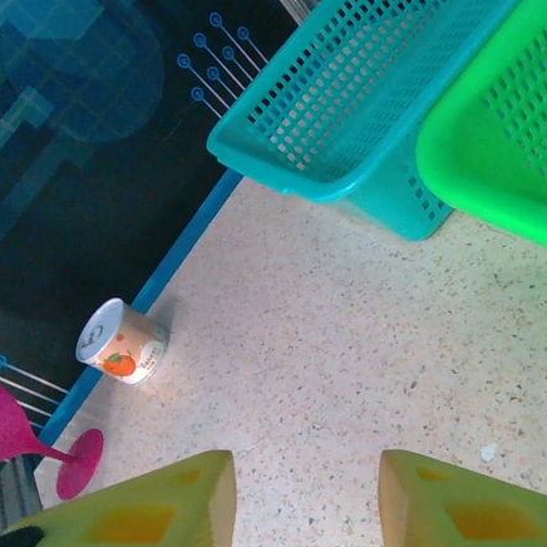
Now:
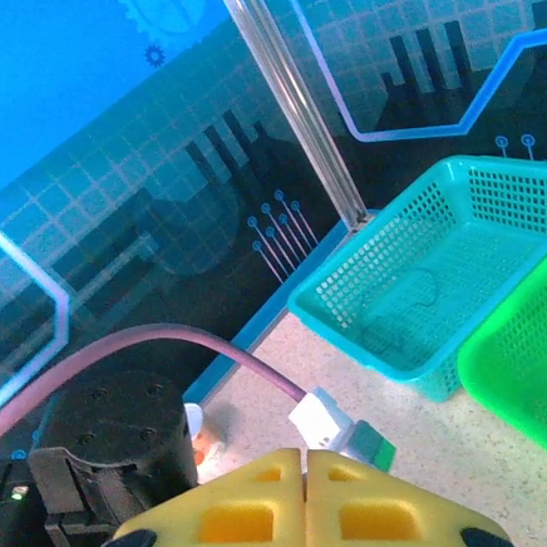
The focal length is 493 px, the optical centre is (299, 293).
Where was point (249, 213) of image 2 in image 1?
[176, 50]
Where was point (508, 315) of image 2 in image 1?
[508, 53]
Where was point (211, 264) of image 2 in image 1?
[136, 124]
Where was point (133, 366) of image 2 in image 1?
[60, 267]
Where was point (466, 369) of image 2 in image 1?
[429, 154]
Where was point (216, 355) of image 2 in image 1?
[171, 244]
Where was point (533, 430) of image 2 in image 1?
[545, 225]
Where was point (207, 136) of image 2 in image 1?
out of view
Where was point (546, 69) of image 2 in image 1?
out of view
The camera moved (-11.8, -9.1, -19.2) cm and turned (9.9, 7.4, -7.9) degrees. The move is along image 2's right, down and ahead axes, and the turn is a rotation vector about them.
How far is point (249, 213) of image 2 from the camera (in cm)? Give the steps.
Match in image 1: (176, 50)
Lens distortion: small
Without the rotation = (176, 50) rotated by (-9.9, -7.4, 7.9) degrees = (145, 124)
Parallax in x = 145 - 249 = -104 px
Pixels from centre = 145 - 299 = -154 px
Depth = (focal length * move right - pixels from centre * move ahead) / parallax = (493 * (-11.8) - (-154) * (-19.2)) / (-104) = (-5817.4 - 2956.8) / (-104) = -8774.2 / (-104) = 84.4 cm
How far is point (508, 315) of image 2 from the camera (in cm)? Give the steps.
Match in image 1: (508, 53)
Lens distortion: small
Without the rotation = (508, 53) rotated by (-9.9, -7.4, 7.9) degrees = (449, 182)
Parallax in y = 182 - 315 = -133 px
Pixels from centre = 182 - 293 = -111 px
Depth = (focal length * move down - pixels from centre * move ahead) / parallax = (493 * (-9.1) - (-111) * (-19.2)) / (-133) = (-4486.3 - 2131.2) / (-133) = -6617.5 / (-133) = 49.8 cm
